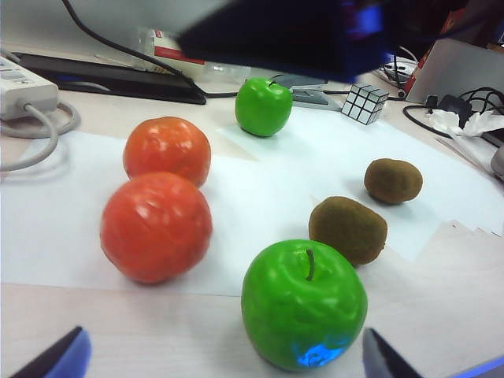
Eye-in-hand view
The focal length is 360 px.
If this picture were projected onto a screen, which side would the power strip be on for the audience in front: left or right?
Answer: left
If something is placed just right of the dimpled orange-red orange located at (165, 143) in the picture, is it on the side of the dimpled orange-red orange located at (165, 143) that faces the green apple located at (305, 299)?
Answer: yes
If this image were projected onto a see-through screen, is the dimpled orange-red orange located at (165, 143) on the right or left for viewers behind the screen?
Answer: right
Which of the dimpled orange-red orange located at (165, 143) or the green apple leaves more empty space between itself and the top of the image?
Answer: the green apple
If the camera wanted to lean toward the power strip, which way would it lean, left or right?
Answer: left
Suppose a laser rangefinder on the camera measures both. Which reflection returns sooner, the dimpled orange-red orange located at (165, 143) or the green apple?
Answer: the green apple
